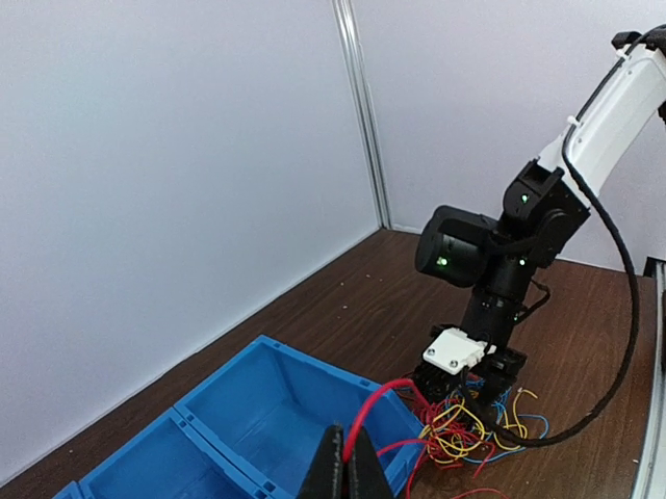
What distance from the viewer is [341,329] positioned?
0.610m

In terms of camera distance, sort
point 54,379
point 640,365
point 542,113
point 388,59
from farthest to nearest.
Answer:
point 388,59 > point 542,113 > point 54,379 > point 640,365

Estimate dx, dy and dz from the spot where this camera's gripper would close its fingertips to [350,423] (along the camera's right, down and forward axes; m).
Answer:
(0.009, 0.146, 0.302)

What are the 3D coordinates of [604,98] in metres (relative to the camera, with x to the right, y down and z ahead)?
(0.251, -0.155, 0.246)

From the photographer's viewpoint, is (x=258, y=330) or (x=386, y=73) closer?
(x=258, y=330)

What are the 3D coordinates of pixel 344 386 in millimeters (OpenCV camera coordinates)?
(3, 134, 356)

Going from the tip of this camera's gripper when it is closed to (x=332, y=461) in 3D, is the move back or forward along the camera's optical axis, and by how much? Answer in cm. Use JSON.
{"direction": "back", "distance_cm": 2.2}

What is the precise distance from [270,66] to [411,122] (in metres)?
0.364

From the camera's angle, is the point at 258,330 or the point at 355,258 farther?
the point at 355,258

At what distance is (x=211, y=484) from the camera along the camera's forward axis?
0.360m

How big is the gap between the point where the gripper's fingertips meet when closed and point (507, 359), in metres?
0.282

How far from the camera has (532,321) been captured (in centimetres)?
50.7

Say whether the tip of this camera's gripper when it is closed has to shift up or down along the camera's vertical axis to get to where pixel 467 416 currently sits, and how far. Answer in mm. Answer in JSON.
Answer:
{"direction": "down", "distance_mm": 120}

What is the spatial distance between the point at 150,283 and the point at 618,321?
2.652 ft

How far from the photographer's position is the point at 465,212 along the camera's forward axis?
0.326 m

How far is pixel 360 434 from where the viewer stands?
84 mm

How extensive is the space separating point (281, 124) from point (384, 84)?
0.961 ft

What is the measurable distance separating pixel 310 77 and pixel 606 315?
77.8 cm

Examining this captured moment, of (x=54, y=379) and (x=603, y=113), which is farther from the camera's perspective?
(x=54, y=379)

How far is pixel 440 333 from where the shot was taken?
0.354 metres

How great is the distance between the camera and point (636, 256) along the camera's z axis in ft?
1.832

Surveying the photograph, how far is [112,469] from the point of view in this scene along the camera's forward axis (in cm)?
28.0

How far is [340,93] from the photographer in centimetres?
81.6

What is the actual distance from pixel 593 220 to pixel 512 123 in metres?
0.267

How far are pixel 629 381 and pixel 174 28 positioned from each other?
92.5 centimetres

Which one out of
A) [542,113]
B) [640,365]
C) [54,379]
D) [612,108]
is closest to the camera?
[612,108]

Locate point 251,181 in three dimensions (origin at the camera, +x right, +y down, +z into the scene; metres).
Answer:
(-0.185, -0.161, 0.688)
